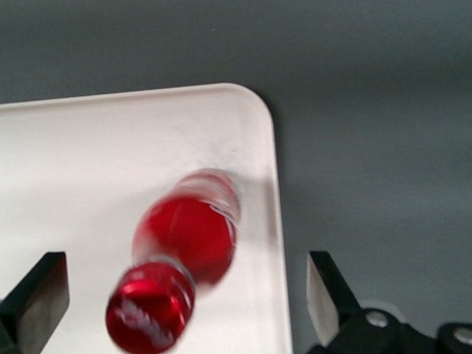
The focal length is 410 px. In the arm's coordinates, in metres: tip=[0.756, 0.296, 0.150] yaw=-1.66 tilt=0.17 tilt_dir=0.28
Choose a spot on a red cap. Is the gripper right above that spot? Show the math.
Red cap: pixel (151, 304)
Where the gripper would land: (183, 259)
Error right in the picture ≈ -0.008 m
Error up in the picture ≈ -0.009 m
Picture right, in the arm's axes = (cos(yaw), sin(yaw)) = (cos(-1.66), sin(-1.66)) = (-0.089, -0.996)
Picture up, in the arm's axes = (-sin(yaw), cos(yaw)) = (0.996, -0.089)
Move = error right × picture right + error up × picture up = -0.008 × (-0.089, -0.996) + (-0.009) × (0.996, -0.089) = (-0.008, 0.009) m
New position = tip + move = (0.756, 0.296) + (-0.008, 0.009) = (0.748, 0.305) m
Distance to move = √((-0.008)² + 0.009²) = 0.012 m
Lined up (within 0.02 m)? 0.012 < 0.02, so yes
